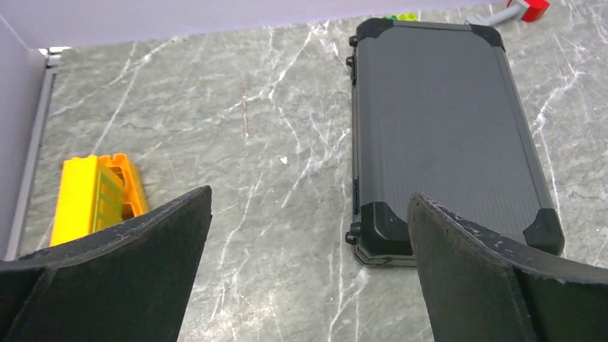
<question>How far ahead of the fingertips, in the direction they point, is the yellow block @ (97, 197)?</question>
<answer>approximately 0.098 m</answer>
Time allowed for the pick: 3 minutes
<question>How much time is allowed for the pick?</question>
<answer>The time allowed for the pick is 3 minutes.</answer>
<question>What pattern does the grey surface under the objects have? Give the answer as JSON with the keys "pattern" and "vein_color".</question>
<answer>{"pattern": "marble", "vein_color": "white"}</answer>
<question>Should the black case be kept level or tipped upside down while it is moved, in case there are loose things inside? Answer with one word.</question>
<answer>Level</answer>
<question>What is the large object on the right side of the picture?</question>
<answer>It is a black, rectangular case that is lying flat and closed.</answer>
